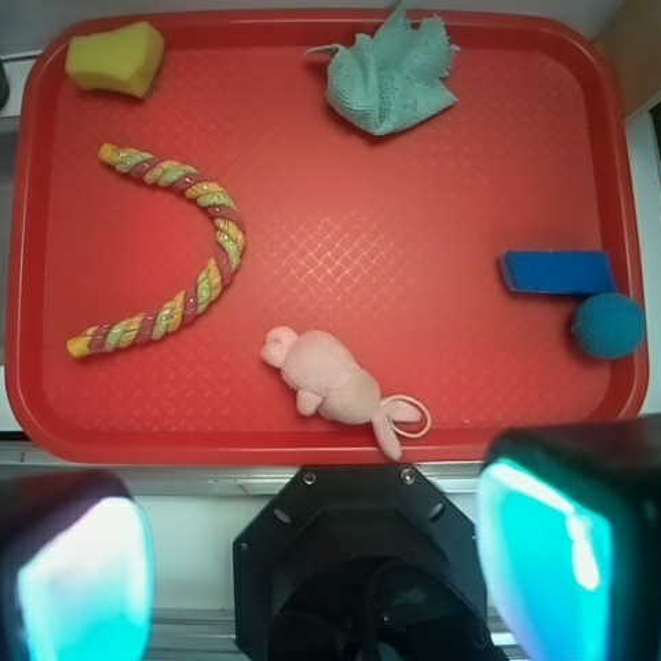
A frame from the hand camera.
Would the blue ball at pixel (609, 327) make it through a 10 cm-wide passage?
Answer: Yes.
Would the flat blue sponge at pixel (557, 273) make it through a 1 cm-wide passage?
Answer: No.
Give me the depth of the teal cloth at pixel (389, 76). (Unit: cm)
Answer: 29.3
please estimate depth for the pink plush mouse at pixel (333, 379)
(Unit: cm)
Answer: 26.7
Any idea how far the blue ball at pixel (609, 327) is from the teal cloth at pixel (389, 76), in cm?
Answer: 21.4
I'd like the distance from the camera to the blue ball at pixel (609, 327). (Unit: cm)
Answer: 27.4
